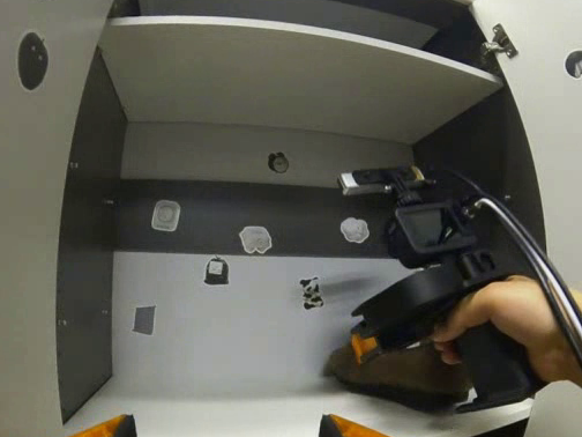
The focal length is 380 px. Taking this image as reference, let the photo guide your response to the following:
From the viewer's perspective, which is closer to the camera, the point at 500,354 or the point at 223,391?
the point at 500,354

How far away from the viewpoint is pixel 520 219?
37.4cm

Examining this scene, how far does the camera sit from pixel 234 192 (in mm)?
529

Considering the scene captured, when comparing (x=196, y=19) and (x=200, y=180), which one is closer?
(x=196, y=19)

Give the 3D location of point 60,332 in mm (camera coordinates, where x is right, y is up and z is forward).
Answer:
(-192, -106, 252)

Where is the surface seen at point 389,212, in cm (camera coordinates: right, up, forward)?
(16.1, 1.4, 58.6)

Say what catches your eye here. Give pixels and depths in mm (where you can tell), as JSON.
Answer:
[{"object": "black cable", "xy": [579, 334]}, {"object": "brown suede shoe", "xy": [405, 377], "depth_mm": 346}]

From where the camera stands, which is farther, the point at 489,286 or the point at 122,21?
the point at 122,21

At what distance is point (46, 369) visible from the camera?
182mm

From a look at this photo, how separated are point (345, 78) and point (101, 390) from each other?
53.5 cm

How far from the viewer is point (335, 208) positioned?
563 mm

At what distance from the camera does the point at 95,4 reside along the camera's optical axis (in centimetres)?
23.2

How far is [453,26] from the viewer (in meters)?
0.460

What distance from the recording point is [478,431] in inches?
10.01

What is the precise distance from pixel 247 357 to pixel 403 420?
25.9 centimetres

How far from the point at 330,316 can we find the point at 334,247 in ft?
0.379

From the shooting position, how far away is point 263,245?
0.524m

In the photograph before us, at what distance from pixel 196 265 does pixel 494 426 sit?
0.433m
